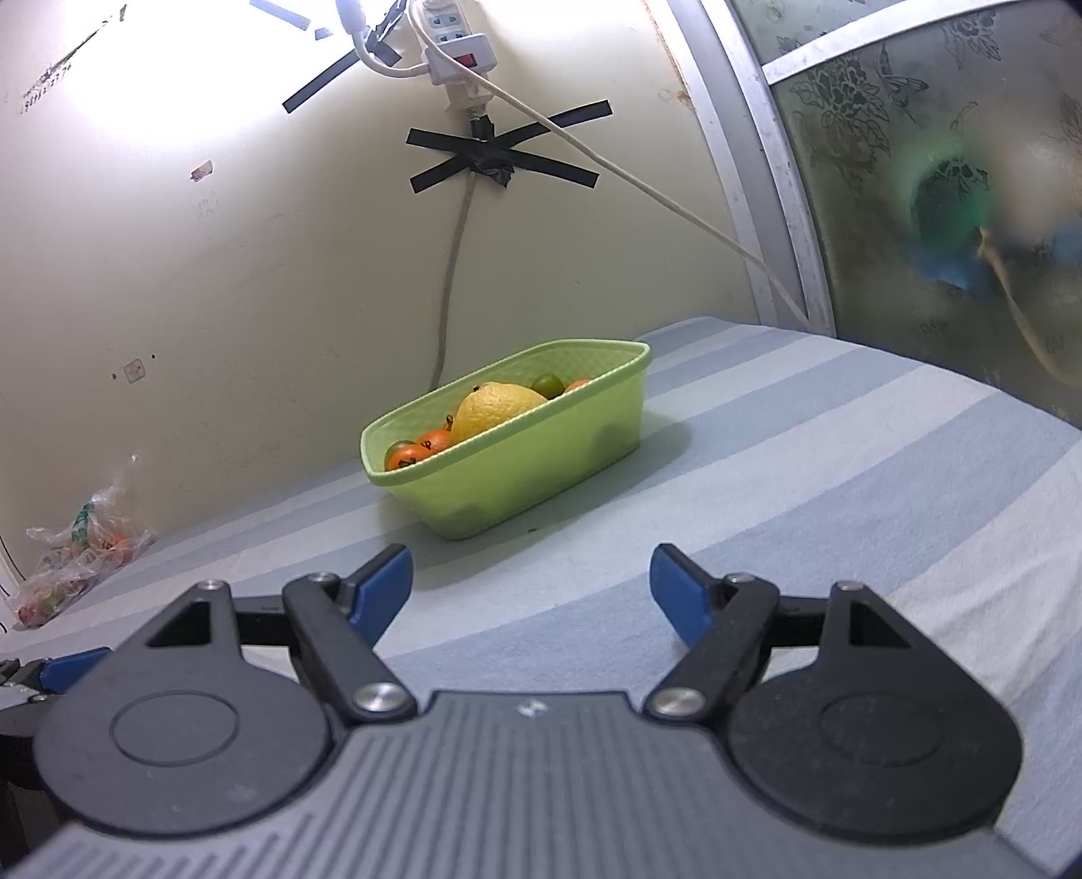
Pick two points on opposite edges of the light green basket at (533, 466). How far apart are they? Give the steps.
Physical size ~ 14.4 cm
Edges: (391, 494), (647, 368)
Size in pixels = sqrt((647 - 391)**2 + (494 - 368)**2) = 285 px
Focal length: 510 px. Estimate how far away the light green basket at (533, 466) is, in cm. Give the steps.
Depth = focal length * physical size / size in pixels = 510 * 14.4 / 285 = 25.8 cm
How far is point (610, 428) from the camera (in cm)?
26.3
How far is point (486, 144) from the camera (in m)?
0.457
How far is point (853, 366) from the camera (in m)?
0.264
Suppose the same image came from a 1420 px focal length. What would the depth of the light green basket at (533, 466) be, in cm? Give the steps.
Depth = focal length * physical size / size in pixels = 1420 * 14.4 / 285 = 71.7 cm
